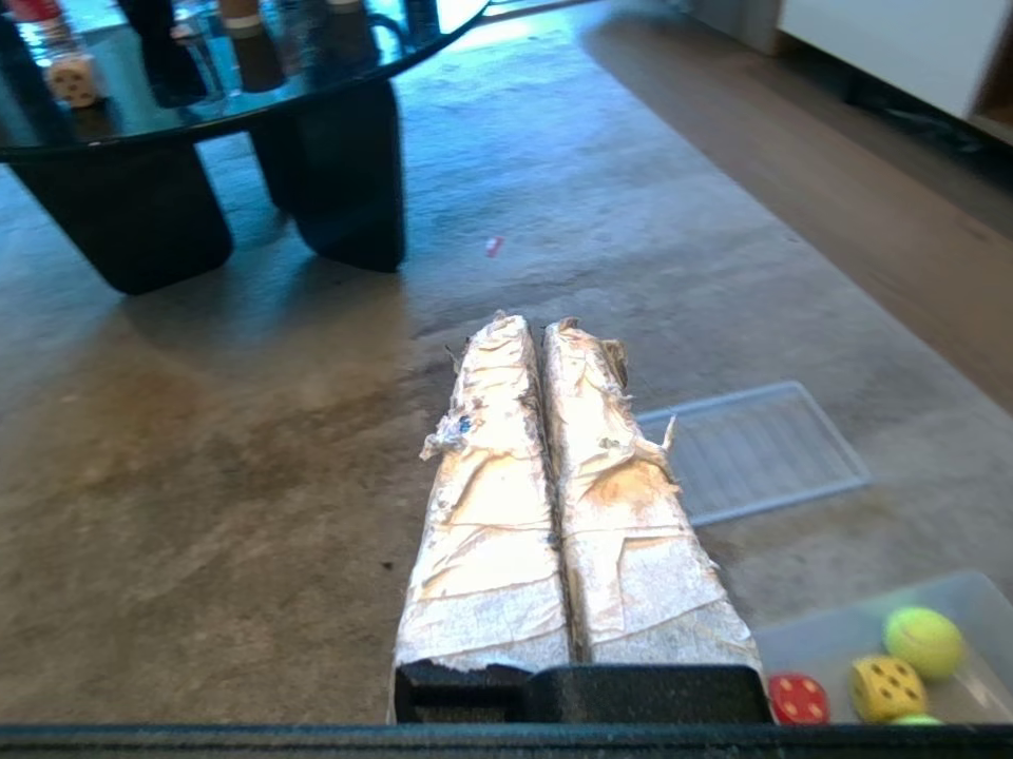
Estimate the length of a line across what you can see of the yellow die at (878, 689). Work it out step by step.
Actual span ~ 6.3 cm
Edges: (852, 694), (922, 682)
Span in pixels = sqrt((922 - 852)**2 + (694 - 682)**2) = 71 px
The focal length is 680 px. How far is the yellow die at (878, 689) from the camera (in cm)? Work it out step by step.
Distance from the camera = focal length * actual span / span in pixels = 680 * 6.3 / 71 = 60.3 cm
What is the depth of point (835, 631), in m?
0.72
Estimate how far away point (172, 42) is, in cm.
102.0
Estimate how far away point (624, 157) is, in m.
1.51
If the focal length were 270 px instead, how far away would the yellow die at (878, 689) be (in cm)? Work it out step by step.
Distance from the camera = focal length * actual span / span in pixels = 270 * 6.3 / 71 = 24.0 cm
